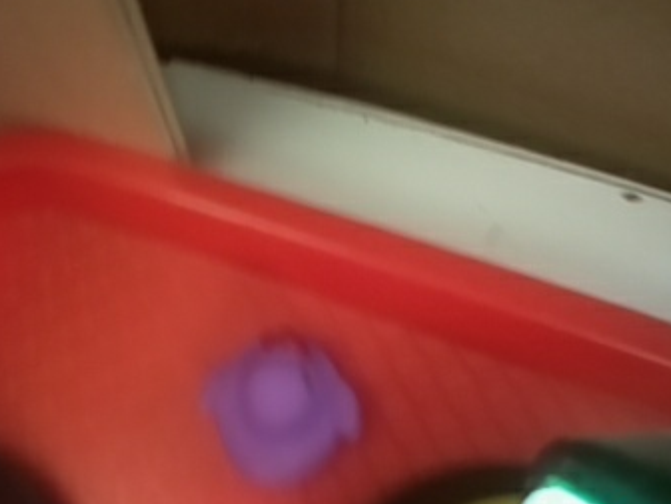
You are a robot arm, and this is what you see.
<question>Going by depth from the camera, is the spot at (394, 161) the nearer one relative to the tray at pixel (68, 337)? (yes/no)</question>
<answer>no</answer>
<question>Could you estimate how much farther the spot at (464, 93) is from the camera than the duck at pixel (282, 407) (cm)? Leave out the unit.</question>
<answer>5.8</answer>
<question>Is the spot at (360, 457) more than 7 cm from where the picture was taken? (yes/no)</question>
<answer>yes</answer>
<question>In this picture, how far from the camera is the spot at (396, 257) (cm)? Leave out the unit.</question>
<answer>15.4</answer>
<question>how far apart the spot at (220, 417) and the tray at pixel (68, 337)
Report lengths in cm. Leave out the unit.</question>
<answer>4.8</answer>
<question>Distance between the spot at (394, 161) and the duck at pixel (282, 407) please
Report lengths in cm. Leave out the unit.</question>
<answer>8.0</answer>
